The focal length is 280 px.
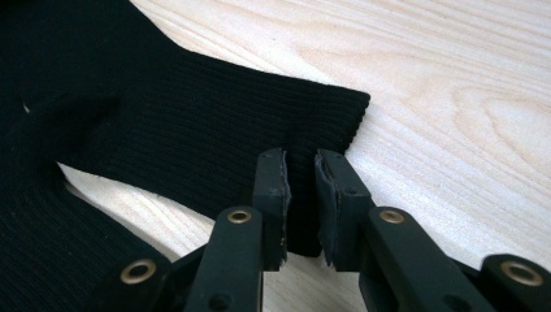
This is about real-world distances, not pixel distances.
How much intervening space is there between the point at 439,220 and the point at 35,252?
14.6 cm

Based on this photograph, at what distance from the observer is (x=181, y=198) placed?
4.04 inches

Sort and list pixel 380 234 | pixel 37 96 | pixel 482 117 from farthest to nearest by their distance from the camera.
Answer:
1. pixel 37 96
2. pixel 482 117
3. pixel 380 234

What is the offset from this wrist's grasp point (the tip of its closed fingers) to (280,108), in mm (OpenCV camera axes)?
(-7, -28, 1)

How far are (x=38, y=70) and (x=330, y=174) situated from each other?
7.17 inches

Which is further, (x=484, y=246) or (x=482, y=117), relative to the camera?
(x=482, y=117)

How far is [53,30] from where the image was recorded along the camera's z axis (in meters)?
0.174

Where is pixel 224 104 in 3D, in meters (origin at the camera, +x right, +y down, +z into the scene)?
(-0.021, -0.022, 0.120)

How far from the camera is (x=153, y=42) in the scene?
156 mm

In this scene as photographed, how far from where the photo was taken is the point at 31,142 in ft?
0.402

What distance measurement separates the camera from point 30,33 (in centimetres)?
17.7

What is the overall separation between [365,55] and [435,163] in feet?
0.207

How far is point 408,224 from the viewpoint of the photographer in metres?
0.066

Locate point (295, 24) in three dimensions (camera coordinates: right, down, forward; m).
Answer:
(0.012, -0.074, 0.156)

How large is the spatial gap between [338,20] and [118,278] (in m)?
0.154

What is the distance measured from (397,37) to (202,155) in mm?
115

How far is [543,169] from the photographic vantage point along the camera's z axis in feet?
0.356

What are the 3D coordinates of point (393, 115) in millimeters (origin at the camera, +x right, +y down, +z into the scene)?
(53, -19, 125)

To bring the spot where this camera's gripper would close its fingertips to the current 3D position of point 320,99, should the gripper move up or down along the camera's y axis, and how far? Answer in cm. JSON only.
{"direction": "up", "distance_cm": 3.1}

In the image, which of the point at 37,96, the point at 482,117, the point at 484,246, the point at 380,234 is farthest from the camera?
the point at 37,96

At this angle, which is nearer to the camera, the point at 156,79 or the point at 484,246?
the point at 484,246

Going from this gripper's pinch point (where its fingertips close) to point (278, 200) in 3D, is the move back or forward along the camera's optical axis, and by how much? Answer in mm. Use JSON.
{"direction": "back", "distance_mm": 41}

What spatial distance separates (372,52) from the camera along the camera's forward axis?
141 mm

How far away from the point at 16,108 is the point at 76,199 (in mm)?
83

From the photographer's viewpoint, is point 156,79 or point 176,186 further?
point 156,79

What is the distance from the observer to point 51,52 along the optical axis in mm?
167

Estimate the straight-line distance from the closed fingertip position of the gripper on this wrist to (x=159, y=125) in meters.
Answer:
0.063
